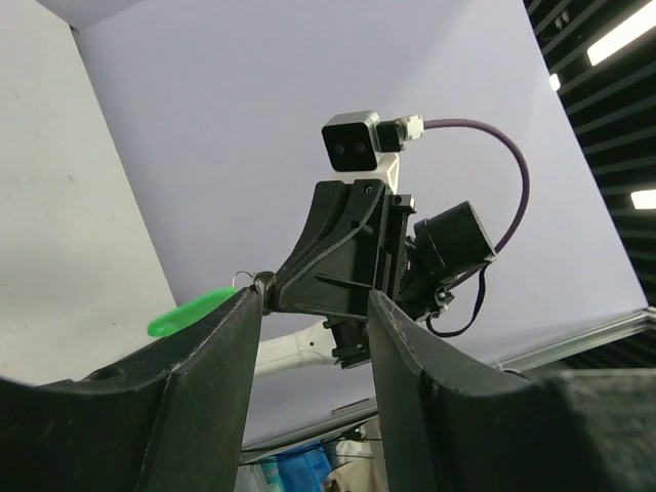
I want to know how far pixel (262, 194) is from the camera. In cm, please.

around 86.4 cm

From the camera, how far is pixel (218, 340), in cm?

around 9.6 cm

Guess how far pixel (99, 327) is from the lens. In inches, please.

around 24.2 in

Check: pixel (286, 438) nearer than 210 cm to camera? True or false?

true

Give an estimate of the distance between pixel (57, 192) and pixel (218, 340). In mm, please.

around 677 mm

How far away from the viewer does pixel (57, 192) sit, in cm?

around 63.1 cm

